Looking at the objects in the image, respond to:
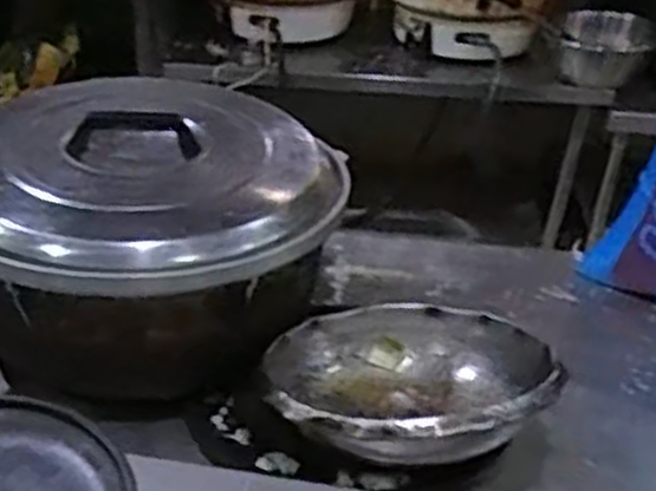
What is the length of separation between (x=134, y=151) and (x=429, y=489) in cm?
52.1

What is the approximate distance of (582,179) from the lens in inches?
113.39

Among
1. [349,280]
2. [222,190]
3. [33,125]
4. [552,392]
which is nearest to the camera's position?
[552,392]

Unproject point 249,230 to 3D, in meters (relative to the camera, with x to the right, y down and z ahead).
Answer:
(-0.083, -0.015, 0.965)

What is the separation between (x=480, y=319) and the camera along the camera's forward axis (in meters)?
1.050

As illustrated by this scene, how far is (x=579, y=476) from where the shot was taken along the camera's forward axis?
3.161 feet

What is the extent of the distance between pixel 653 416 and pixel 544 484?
0.208m

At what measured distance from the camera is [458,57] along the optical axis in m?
2.845

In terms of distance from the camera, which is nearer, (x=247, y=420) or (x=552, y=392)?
(x=552, y=392)

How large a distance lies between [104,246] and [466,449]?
419 mm

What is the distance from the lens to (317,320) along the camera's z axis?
3.527 ft

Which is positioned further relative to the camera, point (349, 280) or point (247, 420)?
point (349, 280)

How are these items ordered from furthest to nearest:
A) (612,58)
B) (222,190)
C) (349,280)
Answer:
(612,58) → (349,280) → (222,190)

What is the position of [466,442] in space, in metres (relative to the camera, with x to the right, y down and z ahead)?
(0.122, 0.178, 0.837)

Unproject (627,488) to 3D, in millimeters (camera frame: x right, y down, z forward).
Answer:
(293, 243, 943)

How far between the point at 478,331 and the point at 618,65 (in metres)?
1.894

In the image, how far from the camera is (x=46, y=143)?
1.101 metres

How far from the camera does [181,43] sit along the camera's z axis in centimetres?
287.5

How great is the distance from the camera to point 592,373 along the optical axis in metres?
1.134

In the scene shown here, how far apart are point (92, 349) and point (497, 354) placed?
478mm

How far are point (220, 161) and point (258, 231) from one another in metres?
0.130

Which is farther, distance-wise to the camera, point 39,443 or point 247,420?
point 247,420

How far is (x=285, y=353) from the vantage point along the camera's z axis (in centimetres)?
102.1
